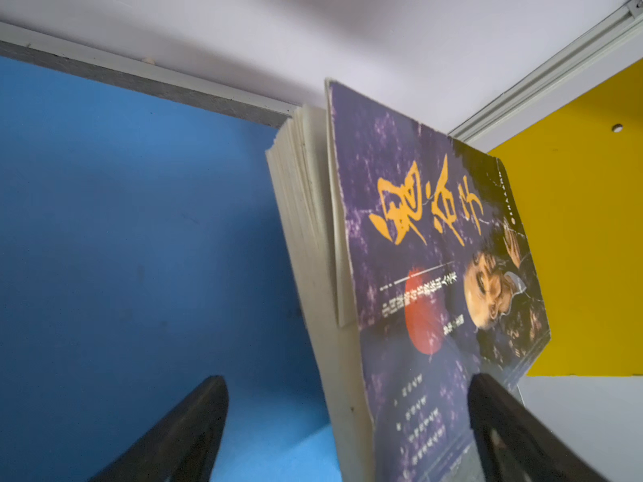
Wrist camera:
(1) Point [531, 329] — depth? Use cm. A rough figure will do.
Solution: 18 centimetres
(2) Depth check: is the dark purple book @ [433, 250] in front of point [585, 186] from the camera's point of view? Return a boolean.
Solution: true
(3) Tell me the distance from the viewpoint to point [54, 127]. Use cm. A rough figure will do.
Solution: 11 centimetres
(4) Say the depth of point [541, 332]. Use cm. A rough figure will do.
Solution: 20 centimetres
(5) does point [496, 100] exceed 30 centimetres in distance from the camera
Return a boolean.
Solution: true
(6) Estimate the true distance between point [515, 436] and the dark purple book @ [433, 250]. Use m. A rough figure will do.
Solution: 0.07 metres
